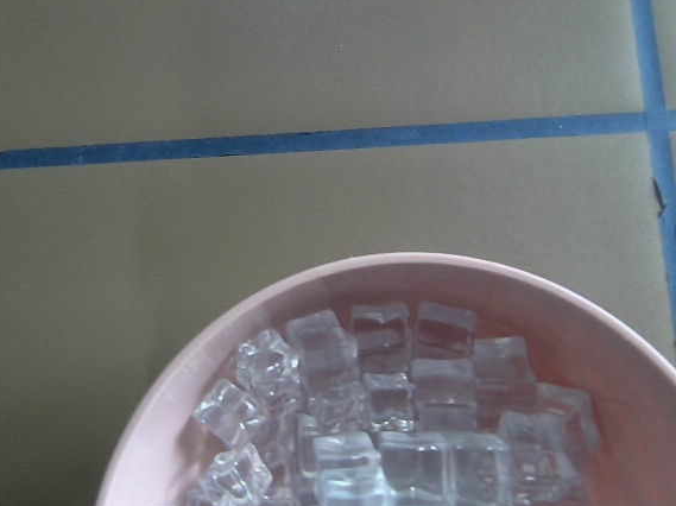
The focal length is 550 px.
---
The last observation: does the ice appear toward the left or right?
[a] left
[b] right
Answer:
b
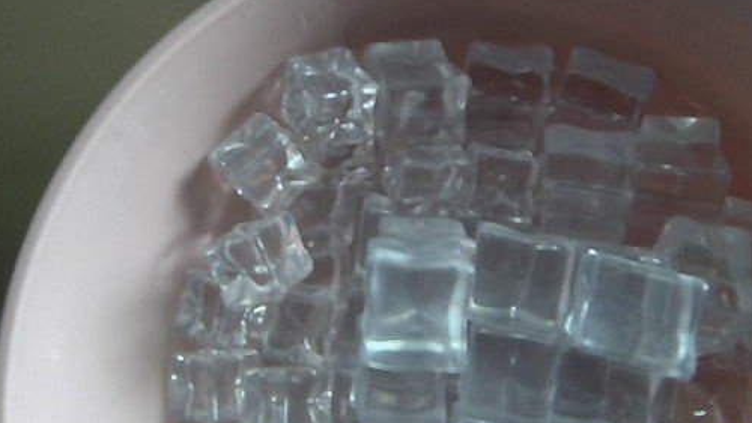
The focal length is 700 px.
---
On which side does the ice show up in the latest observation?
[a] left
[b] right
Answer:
a
